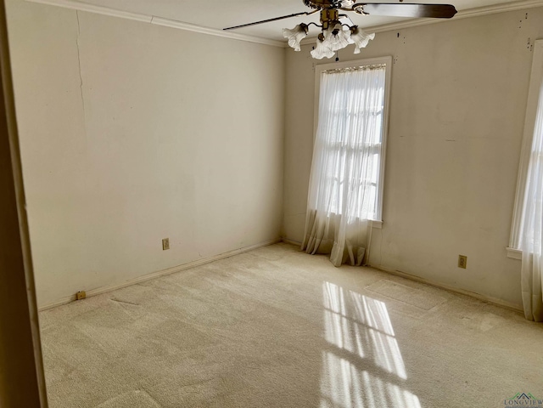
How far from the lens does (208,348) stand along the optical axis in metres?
2.88

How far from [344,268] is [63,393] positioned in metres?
2.95

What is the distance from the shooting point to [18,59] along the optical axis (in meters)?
3.02

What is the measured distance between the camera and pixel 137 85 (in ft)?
12.3

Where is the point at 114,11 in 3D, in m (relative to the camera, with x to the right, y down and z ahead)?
(-1.36, -1.66, 3.47)

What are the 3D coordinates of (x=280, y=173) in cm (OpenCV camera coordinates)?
(12, -40, 528)

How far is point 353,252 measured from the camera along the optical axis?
4.53 metres

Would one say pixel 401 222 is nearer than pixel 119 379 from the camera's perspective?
No

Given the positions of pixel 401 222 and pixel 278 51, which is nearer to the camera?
pixel 401 222

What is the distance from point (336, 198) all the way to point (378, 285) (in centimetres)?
112

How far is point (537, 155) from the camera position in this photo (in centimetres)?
322

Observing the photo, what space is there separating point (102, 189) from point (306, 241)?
2.50m

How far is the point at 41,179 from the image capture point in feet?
10.7

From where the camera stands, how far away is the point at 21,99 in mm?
3078

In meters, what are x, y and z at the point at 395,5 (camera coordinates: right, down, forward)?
(0.67, -1.06, 2.16)

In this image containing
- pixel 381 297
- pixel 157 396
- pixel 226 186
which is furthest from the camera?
pixel 226 186

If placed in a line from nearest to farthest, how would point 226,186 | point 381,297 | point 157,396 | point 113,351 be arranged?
point 157,396 < point 113,351 < point 381,297 < point 226,186

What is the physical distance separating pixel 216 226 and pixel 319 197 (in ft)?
4.12

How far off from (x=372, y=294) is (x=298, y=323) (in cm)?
93

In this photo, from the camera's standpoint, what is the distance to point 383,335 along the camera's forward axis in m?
3.09

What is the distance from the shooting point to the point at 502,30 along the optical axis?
330 cm

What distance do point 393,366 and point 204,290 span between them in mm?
1890

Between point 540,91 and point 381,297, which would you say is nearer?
point 540,91
